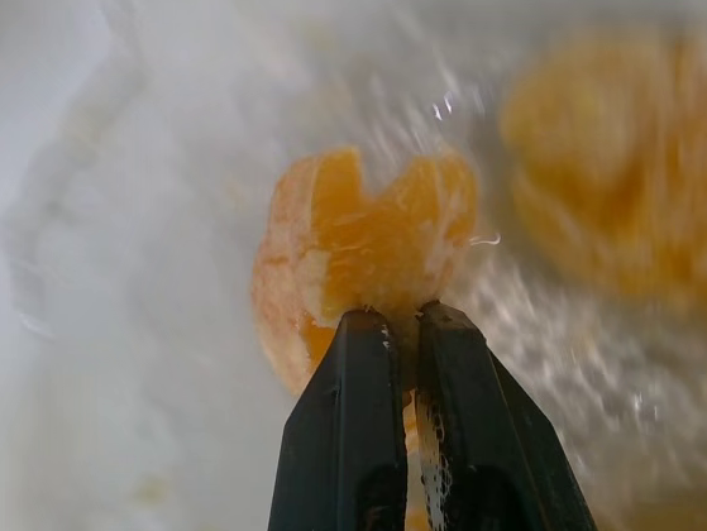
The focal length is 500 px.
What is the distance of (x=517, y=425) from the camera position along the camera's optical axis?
2.59 inches

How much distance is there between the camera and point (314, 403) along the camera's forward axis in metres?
0.07

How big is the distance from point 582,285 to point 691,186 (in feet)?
0.10

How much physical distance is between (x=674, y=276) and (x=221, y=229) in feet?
0.42

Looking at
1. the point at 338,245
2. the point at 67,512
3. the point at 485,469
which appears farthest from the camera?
the point at 67,512

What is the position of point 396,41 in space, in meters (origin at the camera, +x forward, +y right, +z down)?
(0.136, 0.012, -0.061)

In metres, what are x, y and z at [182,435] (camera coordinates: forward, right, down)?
(0.173, -0.060, 0.060)

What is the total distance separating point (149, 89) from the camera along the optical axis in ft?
0.57

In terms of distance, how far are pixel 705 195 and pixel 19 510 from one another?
0.28 m

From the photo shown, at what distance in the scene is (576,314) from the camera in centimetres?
12.0

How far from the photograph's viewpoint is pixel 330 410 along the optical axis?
6.8cm

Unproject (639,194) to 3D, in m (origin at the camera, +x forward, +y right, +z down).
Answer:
(0.106, 0.061, -0.015)

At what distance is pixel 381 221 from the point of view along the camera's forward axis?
9.3cm

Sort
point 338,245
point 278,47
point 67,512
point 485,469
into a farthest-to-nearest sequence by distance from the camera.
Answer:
point 67,512, point 278,47, point 338,245, point 485,469

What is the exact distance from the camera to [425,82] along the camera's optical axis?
0.435 ft

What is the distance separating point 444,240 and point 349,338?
0.03 m

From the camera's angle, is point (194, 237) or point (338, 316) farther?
point (194, 237)

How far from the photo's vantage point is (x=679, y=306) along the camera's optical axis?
0.11 meters

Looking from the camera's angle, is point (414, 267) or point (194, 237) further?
point (194, 237)

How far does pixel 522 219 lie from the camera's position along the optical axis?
11.9cm

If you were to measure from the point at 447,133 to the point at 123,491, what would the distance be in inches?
6.85

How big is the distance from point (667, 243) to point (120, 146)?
0.17 meters

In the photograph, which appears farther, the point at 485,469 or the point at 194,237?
the point at 194,237
